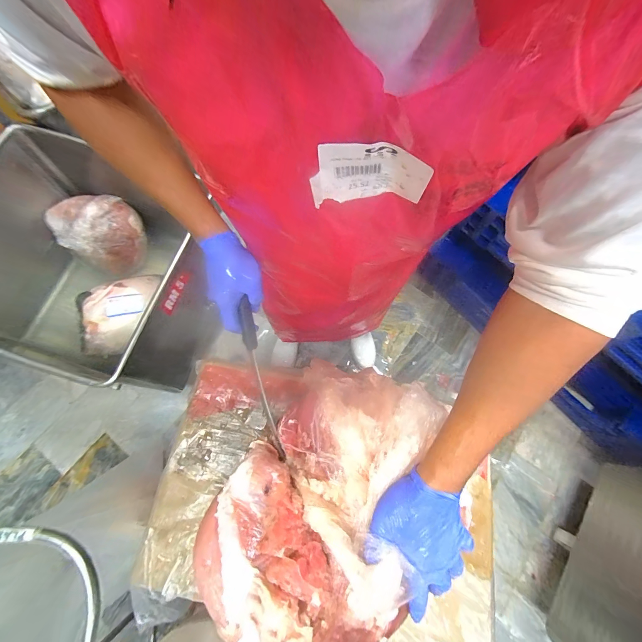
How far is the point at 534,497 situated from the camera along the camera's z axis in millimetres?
1207

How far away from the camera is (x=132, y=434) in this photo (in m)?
1.22

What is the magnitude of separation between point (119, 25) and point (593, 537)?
147.0cm

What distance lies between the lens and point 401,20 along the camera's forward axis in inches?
5.16

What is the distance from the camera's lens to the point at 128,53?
0.590 ft

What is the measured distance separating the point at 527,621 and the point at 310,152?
1.58 meters

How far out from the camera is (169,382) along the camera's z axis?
1.06 meters

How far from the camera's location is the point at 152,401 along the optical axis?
4.135ft

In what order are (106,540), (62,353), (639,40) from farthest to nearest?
1. (62,353)
2. (106,540)
3. (639,40)

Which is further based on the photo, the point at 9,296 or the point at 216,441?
the point at 9,296

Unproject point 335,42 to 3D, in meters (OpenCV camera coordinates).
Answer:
(0.007, -0.132, 0.142)

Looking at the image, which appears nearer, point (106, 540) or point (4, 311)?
point (106, 540)

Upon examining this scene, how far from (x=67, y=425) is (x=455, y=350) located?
170.0cm

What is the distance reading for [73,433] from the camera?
1.21 metres

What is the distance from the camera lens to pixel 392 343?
1404mm

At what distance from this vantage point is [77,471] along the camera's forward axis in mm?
1155

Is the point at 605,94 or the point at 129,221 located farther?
the point at 129,221

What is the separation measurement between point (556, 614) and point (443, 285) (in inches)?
47.10

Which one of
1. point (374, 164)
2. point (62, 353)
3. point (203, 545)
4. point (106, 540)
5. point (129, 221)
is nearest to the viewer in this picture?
point (374, 164)

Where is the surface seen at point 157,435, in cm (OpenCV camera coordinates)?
(-66.8, 46.8, 121.9)

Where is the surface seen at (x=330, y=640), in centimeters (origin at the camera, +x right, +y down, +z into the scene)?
(1.0, 35.3, 32.9)

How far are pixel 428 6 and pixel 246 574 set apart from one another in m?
0.49

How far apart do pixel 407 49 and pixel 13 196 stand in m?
1.29
